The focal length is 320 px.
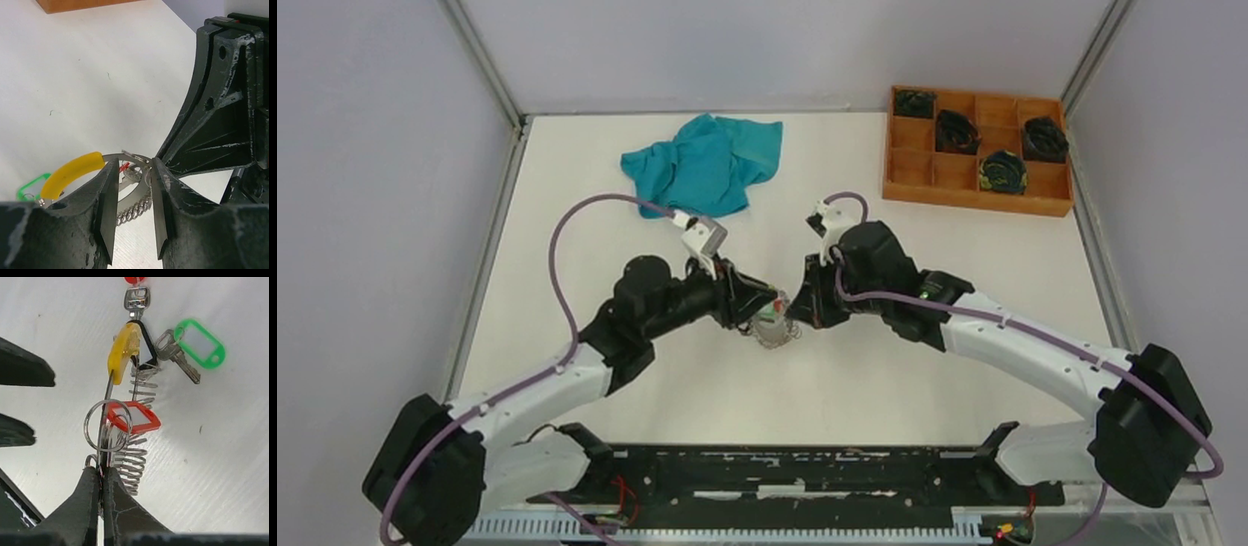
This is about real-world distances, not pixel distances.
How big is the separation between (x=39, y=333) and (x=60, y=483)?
0.16 m

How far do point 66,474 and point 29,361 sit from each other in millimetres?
223

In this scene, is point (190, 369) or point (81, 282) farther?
point (81, 282)

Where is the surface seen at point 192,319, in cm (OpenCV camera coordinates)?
(4.6, -7.4, 27.2)

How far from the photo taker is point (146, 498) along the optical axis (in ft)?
0.94

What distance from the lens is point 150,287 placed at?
28.8 cm

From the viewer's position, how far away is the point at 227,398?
0.26 m

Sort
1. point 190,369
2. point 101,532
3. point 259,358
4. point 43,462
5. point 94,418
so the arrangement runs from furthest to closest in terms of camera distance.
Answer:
point 43,462
point 94,418
point 190,369
point 259,358
point 101,532

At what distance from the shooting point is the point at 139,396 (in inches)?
11.40

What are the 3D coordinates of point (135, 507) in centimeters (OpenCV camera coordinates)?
(0.0, 2.9, 9.4)

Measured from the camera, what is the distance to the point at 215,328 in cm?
26.4

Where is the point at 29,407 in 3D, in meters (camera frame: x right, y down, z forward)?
(-0.116, -0.005, 0.345)

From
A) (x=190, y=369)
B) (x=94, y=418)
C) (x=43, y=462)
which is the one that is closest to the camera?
(x=190, y=369)

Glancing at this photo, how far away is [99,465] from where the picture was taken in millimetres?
140

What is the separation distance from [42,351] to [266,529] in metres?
0.27

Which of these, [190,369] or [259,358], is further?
[190,369]

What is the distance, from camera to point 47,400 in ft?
1.10

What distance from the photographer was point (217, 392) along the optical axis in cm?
26.3

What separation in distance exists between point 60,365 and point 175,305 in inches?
5.03

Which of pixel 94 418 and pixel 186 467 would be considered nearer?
pixel 186 467

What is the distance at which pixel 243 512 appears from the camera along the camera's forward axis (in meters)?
0.25

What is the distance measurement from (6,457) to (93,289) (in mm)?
209

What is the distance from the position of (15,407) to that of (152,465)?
175 millimetres
